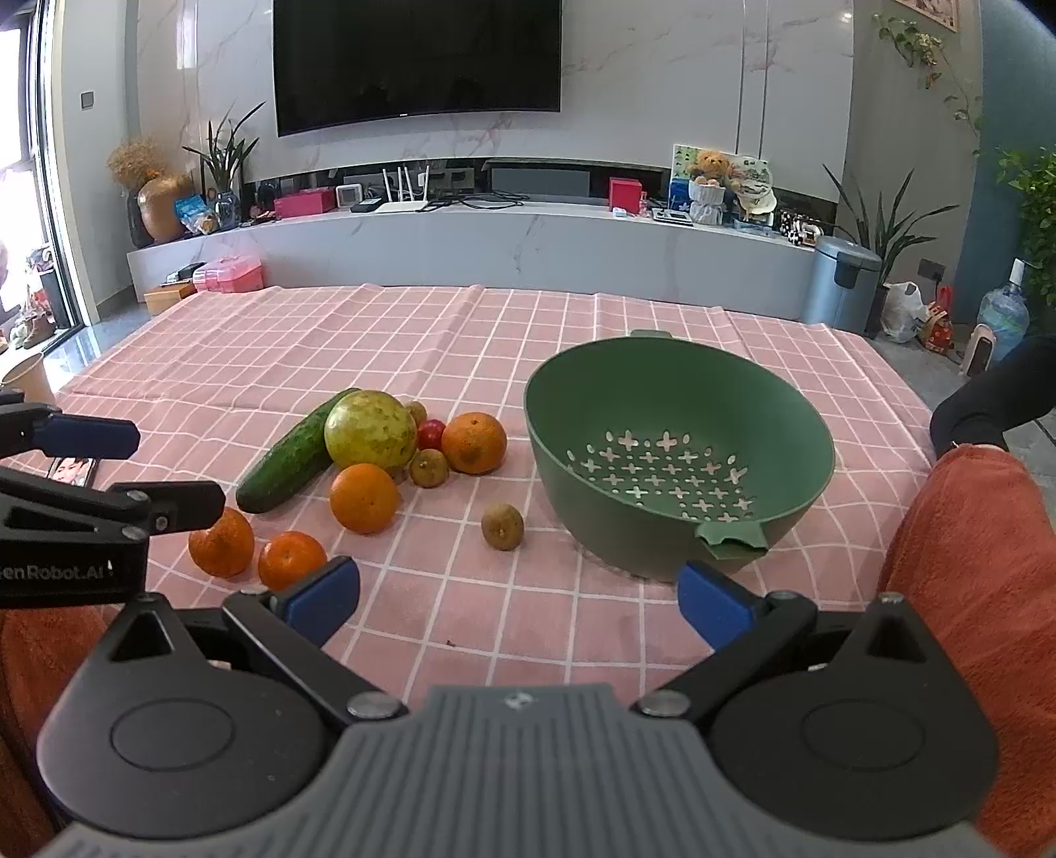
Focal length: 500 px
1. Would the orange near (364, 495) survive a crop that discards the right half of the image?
Yes.
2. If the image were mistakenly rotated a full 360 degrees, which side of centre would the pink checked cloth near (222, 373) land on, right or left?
Left.
